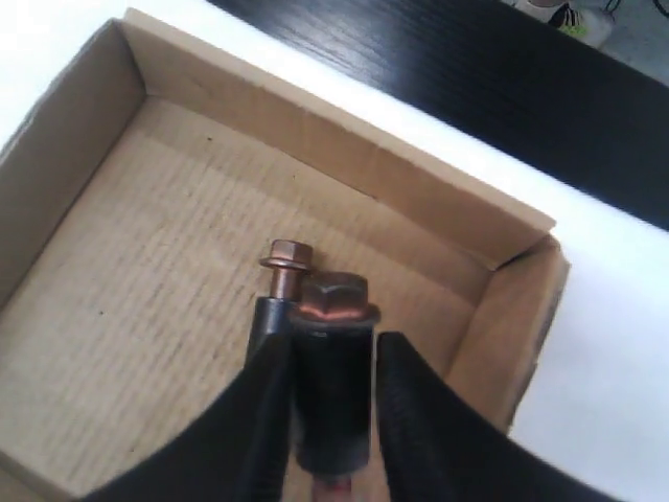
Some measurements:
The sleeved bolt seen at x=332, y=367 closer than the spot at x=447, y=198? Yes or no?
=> Yes
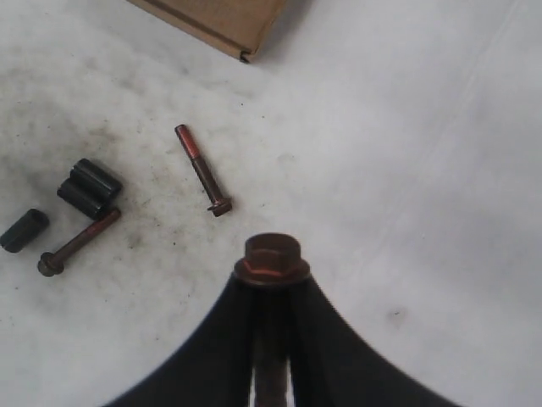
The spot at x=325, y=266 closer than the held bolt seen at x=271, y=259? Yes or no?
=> No
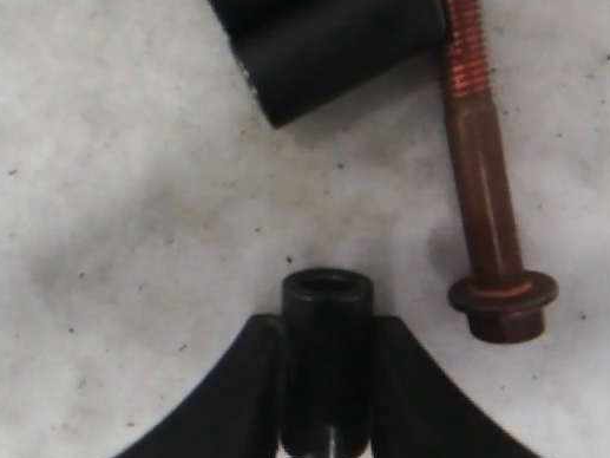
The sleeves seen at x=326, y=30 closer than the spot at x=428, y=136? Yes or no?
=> Yes
